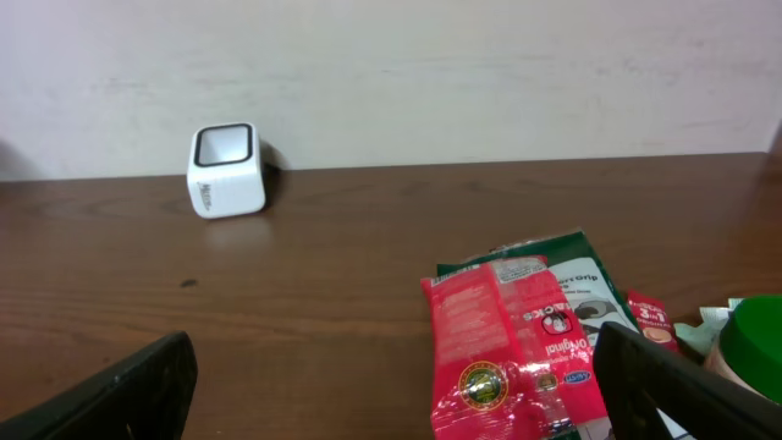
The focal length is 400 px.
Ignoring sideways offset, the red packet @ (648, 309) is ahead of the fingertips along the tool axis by 18.6 centimetres.
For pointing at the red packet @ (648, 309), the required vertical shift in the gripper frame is down.
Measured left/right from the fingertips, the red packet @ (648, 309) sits 20.8 centimetres right.
